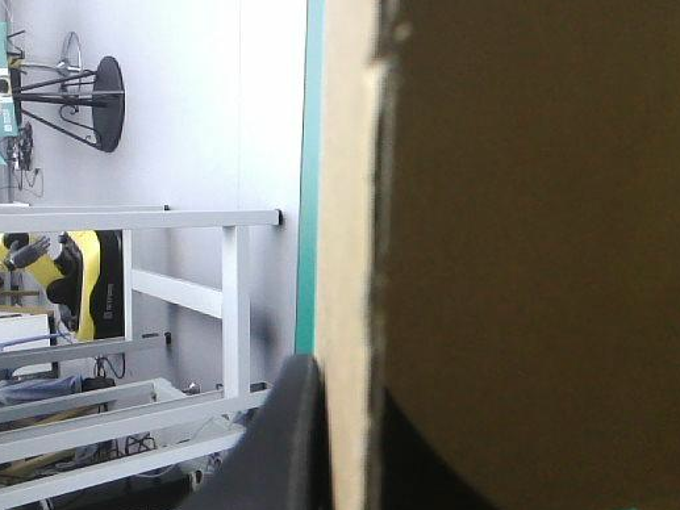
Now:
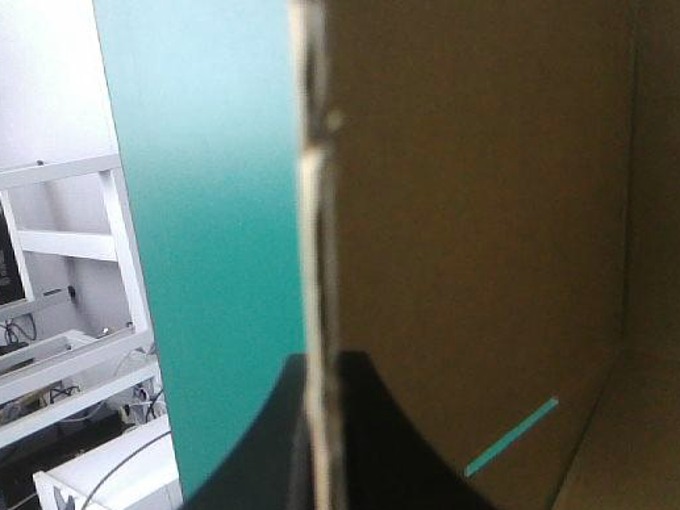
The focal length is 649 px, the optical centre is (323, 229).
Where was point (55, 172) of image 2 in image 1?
[180, 220]
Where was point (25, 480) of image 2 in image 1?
out of view
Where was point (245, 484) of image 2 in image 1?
on the gripper
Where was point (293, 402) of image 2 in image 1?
on the gripper
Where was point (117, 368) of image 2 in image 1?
[198, 431]
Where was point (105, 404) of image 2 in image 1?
[179, 466]
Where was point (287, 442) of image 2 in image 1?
on the gripper
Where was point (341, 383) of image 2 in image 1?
on the gripper
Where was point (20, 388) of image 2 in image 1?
[101, 433]
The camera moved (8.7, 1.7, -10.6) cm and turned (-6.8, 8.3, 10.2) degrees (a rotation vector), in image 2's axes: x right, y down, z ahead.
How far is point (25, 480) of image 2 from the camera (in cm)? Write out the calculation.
Same point in image 1: out of view, so can't triangulate
Estimated depth ≈ 200.1 cm
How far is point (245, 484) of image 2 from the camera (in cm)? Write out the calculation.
Same point in image 1: it moves with the camera, so can't triangulate
Estimated depth ≈ 7.6 cm
